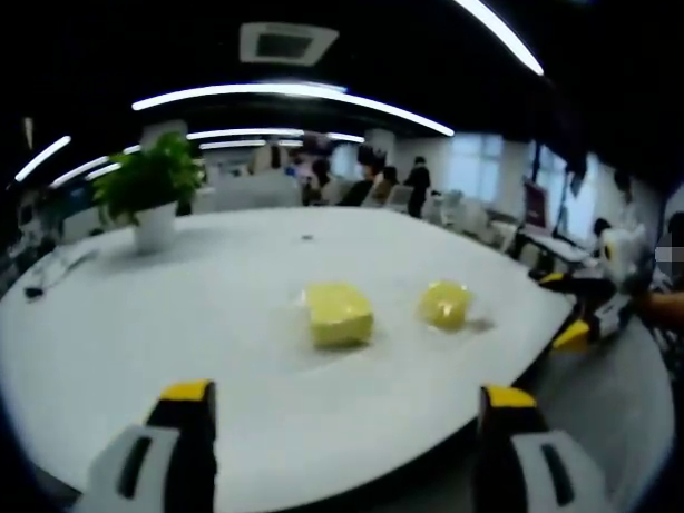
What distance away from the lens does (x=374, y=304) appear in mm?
358

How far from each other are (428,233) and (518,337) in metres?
0.668

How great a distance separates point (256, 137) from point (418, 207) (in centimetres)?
435.7

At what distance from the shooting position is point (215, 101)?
353.2 centimetres

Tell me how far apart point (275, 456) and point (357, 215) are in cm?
104.0

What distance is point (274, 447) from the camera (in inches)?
5.24

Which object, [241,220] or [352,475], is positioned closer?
[352,475]

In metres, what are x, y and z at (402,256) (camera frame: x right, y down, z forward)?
(0.156, -0.001, 0.589)

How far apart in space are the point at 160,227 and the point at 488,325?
0.771 m

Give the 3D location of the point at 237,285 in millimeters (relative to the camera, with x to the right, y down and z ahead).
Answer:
(-182, 48, 377)

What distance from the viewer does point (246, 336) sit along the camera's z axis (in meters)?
0.259

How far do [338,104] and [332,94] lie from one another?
855 millimetres

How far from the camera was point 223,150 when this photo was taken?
4.947 m

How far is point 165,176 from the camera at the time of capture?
44.8 cm

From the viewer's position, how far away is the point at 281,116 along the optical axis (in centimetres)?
494.7

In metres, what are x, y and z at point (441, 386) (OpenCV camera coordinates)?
(0.107, 0.138, 0.205)

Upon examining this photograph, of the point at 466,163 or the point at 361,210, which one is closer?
the point at 361,210

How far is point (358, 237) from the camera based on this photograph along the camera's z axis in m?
0.717

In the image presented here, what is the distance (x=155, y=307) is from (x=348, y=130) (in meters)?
6.269

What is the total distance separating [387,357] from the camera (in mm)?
249

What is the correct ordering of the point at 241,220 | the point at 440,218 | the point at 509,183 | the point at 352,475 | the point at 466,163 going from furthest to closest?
1. the point at 466,163
2. the point at 509,183
3. the point at 440,218
4. the point at 241,220
5. the point at 352,475

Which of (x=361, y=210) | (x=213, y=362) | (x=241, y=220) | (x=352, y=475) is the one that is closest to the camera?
(x=352, y=475)

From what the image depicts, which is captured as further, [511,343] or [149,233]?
[149,233]
